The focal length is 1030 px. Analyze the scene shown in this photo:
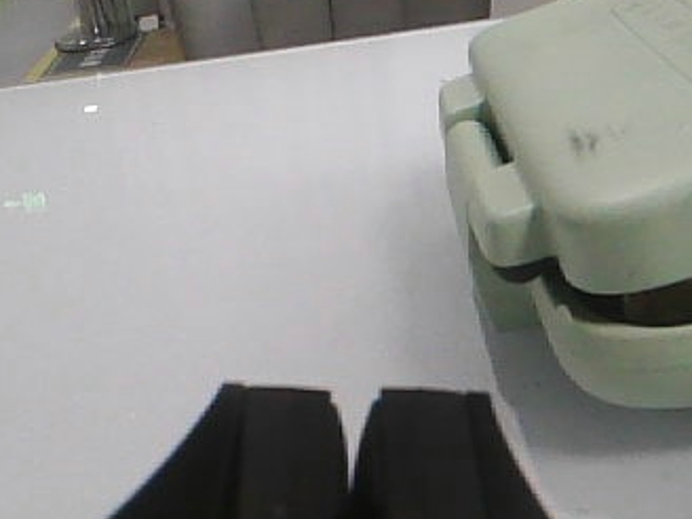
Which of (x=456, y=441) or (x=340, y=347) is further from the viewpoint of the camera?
(x=340, y=347)

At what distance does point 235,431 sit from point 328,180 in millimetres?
542

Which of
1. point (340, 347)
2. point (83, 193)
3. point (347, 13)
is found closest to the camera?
point (340, 347)

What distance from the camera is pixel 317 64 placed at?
0.86 metres

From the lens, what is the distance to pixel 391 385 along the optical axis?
445 mm

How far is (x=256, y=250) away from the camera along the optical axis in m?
0.57

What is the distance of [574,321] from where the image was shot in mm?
357

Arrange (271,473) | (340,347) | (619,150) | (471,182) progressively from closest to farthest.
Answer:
(271,473)
(619,150)
(471,182)
(340,347)

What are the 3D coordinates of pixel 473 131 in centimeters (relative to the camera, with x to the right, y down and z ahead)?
(5.8, -5.8, 46.5)

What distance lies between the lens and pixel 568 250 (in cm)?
34.8

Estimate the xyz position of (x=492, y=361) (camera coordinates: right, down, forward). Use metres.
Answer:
(0.063, 0.044, 0.447)

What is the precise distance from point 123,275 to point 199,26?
38.59 inches

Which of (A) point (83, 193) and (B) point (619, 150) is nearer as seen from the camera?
(B) point (619, 150)

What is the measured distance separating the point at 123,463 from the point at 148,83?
0.52m

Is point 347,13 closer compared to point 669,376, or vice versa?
point 669,376

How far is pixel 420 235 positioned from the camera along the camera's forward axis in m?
0.56

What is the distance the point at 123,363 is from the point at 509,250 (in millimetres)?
204

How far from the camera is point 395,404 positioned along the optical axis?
109 millimetres

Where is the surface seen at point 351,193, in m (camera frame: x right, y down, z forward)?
(0.003, -0.040, 0.621)

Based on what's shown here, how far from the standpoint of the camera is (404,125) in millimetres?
707

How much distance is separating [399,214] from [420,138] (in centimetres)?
11.4

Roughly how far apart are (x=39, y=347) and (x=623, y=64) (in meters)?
0.30

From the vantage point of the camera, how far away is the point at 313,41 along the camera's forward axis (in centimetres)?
157.4
